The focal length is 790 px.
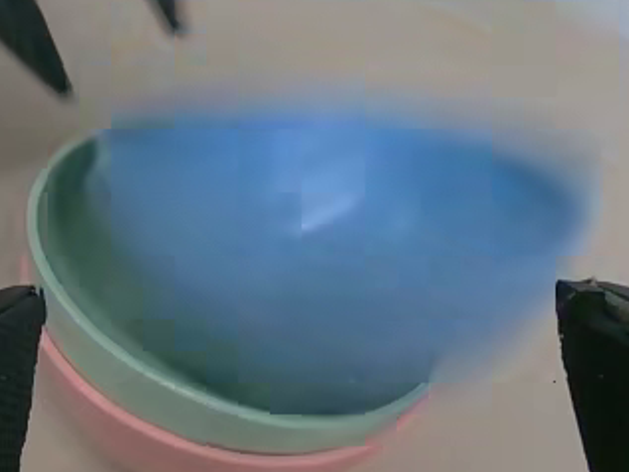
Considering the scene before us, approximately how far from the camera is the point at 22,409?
0.09 m

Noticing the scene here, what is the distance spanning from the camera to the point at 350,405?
0.712ft

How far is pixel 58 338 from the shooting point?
206 mm

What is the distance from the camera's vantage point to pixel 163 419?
7.89 inches

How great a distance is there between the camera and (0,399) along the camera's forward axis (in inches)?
3.22

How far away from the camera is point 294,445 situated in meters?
0.20

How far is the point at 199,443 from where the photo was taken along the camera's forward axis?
20.2cm
